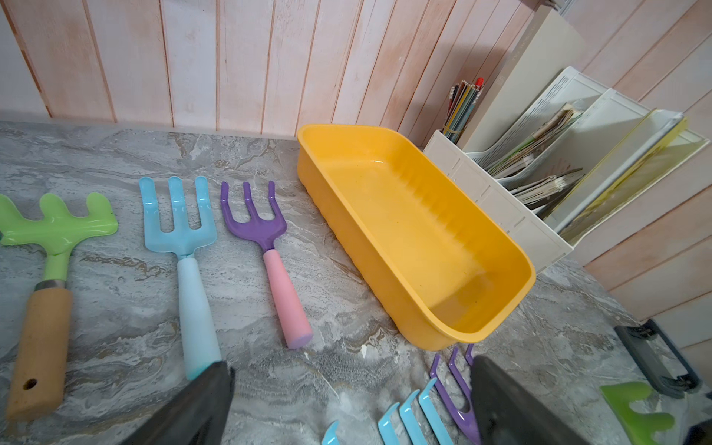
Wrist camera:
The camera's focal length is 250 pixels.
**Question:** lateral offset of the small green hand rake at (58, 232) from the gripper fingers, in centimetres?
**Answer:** Left: 25.7 cm.

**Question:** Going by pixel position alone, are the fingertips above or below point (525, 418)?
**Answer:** Above.

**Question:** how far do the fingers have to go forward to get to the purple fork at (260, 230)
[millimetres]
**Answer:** 209 mm.

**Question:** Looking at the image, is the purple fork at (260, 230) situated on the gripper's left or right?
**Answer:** Left.

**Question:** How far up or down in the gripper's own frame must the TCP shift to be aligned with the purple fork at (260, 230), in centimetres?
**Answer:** Down: 5.3 cm.

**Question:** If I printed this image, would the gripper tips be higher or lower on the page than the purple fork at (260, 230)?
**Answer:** Lower.

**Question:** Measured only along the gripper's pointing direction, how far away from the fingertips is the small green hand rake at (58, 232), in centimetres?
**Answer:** 13.2 cm.

